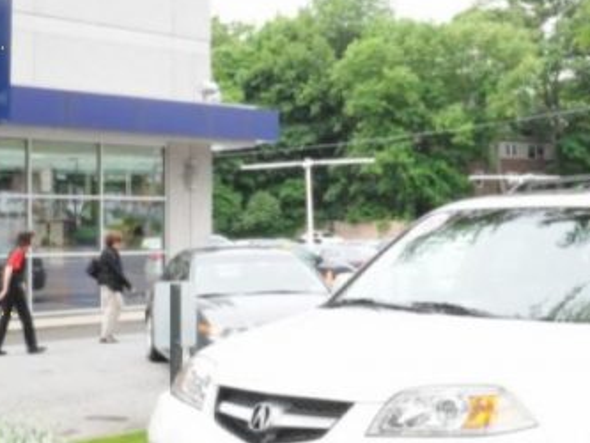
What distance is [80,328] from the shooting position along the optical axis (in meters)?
19.1

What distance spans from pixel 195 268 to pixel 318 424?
899 centimetres

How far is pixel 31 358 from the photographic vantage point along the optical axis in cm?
1459

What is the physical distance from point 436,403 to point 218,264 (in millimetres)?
9131

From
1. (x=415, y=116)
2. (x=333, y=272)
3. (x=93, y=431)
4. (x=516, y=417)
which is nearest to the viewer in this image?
(x=516, y=417)

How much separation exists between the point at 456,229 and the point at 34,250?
1625cm

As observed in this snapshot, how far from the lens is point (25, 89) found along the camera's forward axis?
18.3 m

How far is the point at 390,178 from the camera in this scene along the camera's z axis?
219 ft

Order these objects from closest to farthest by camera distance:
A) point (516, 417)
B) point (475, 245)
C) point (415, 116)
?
1. point (516, 417)
2. point (475, 245)
3. point (415, 116)

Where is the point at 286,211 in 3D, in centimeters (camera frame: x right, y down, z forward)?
(-50, -58, 6710)

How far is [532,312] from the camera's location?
469 centimetres

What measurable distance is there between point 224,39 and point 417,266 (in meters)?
72.4

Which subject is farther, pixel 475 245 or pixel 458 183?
pixel 458 183

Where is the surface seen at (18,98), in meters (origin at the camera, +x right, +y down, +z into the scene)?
(-4.36, -1.95, 18.12)

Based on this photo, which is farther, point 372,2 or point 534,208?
point 372,2

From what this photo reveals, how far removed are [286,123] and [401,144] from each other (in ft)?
27.0

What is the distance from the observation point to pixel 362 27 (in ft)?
252

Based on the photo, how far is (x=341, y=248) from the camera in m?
32.9

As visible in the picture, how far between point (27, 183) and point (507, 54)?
55640 millimetres

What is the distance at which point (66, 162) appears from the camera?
21.3 meters

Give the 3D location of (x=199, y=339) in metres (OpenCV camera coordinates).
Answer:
(-0.94, 1.17, 11.26)

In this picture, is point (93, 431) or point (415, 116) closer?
point (93, 431)

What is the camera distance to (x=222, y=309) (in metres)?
11.7
